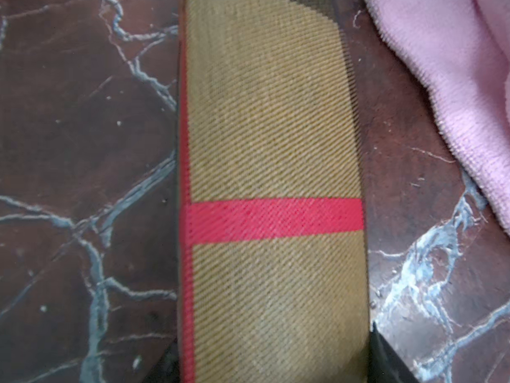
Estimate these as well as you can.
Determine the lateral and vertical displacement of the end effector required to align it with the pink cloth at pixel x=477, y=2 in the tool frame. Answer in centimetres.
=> 9.9 centimetres right, 10.0 centimetres up
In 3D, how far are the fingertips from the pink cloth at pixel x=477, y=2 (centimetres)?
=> ~17.2 centimetres
